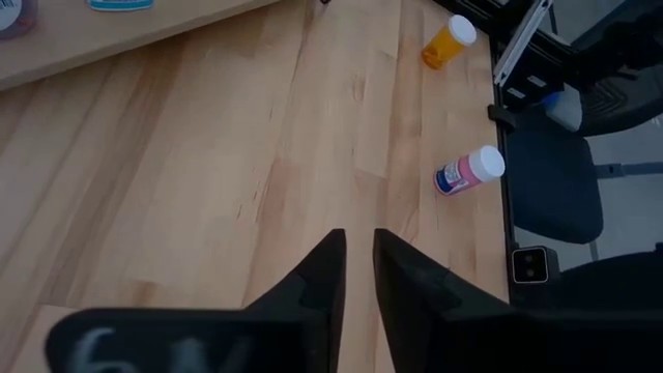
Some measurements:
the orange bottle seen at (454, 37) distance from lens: 0.452 m
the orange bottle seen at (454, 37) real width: 0.039 m
